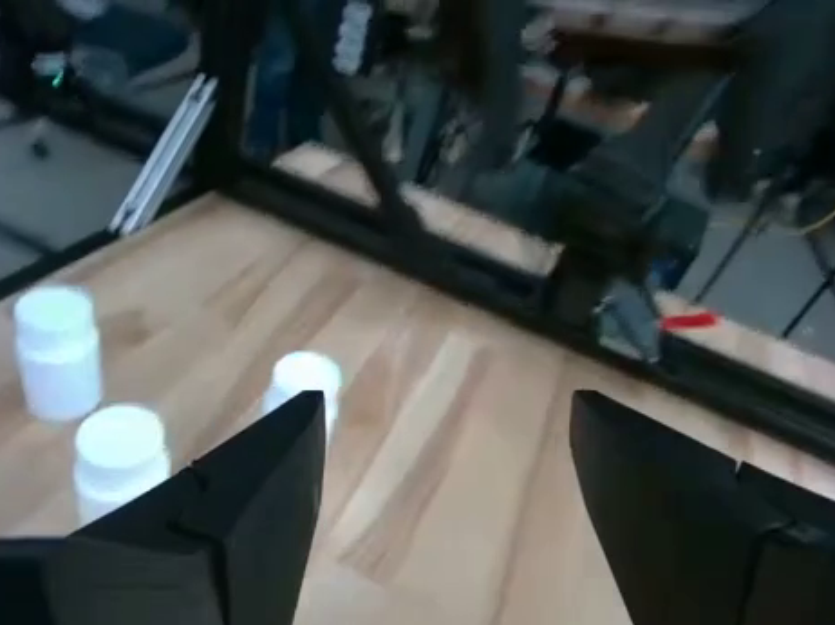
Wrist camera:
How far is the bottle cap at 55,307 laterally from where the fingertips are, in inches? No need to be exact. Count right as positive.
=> -8
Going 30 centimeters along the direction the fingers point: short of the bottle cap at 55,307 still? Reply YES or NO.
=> NO
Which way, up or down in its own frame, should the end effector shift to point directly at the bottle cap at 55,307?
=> down
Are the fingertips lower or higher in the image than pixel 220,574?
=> higher
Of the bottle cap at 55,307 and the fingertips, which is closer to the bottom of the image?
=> the fingertips
